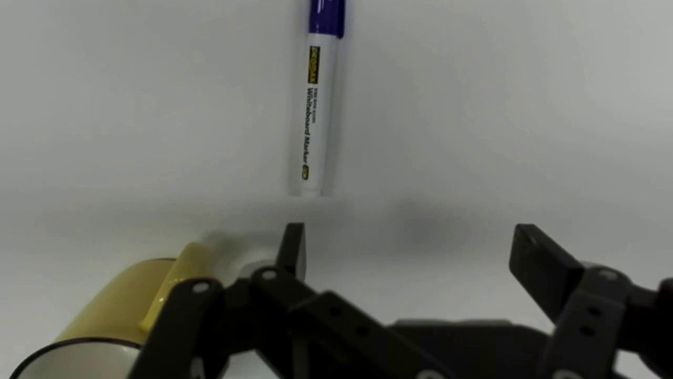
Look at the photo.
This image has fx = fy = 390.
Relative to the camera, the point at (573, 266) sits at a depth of 12.5 centimeters.
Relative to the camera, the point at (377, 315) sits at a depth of 28.4 centimeters.
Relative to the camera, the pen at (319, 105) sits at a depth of 21.8 centimeters.
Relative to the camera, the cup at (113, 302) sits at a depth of 20.7 centimeters.
